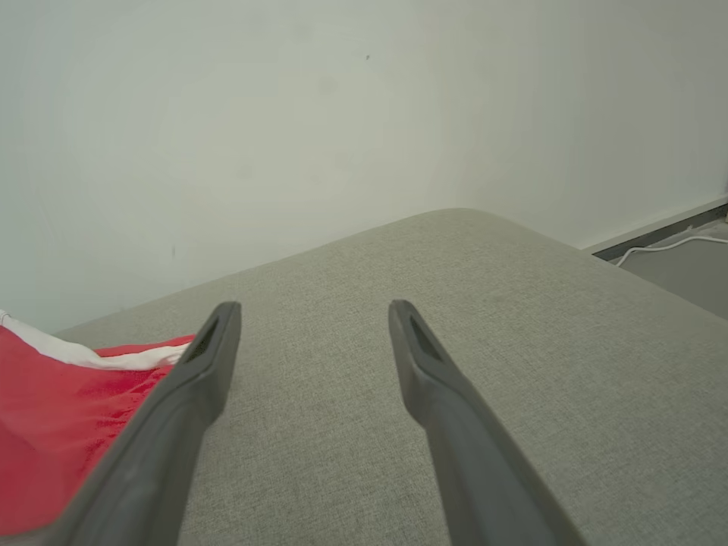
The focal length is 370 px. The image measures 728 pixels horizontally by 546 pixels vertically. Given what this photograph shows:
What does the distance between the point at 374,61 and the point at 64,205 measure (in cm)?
50.3

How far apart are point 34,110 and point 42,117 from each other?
12 mm

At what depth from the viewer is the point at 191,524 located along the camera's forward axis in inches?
7.39

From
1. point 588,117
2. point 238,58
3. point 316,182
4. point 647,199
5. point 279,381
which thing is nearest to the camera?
point 279,381

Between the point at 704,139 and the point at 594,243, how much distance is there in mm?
335

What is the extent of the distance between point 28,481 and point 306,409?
0.546 ft

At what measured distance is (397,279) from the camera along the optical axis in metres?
0.363

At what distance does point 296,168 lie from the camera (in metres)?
0.583

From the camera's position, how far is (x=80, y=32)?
416 millimetres

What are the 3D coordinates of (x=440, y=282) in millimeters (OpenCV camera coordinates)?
(70, 9, 353)

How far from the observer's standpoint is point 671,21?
0.713 m

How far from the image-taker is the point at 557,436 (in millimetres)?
214

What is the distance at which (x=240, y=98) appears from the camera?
1.685ft

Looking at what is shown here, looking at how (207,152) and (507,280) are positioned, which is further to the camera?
(207,152)

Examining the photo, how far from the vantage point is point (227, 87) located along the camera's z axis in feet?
1.643

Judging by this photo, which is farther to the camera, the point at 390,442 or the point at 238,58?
the point at 238,58

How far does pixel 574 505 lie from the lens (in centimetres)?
18.4

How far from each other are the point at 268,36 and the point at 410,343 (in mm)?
548

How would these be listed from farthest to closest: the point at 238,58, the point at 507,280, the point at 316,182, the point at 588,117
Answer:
1. the point at 588,117
2. the point at 316,182
3. the point at 238,58
4. the point at 507,280

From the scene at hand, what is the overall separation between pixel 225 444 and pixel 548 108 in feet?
2.469

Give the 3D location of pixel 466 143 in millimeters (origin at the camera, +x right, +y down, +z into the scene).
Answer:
(179, -227, 671)

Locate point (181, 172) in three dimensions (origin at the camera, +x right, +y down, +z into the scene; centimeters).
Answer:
(-27.1, -15.0, 52.5)

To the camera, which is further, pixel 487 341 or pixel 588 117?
pixel 588 117
